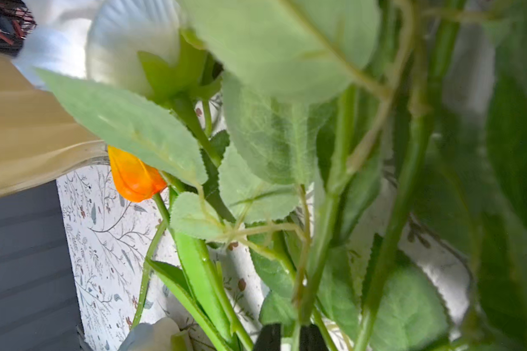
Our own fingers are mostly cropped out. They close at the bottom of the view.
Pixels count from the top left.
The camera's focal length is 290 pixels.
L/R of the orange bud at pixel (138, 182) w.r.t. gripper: Left
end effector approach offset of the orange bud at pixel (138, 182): 8.9 centimeters
